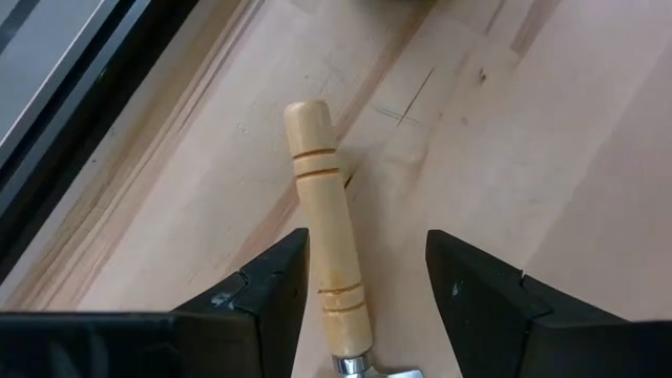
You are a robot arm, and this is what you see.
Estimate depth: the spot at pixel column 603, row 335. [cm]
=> Roughly 4.4 cm.
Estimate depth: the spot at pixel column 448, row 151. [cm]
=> Looks like 14.6 cm.
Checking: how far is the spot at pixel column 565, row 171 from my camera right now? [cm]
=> It's 13.9 cm away.
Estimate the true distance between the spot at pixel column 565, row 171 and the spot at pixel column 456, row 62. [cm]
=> The distance is about 6.5 cm.
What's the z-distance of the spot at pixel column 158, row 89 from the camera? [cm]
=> It's 16.7 cm away.
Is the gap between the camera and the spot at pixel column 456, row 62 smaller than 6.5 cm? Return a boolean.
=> false
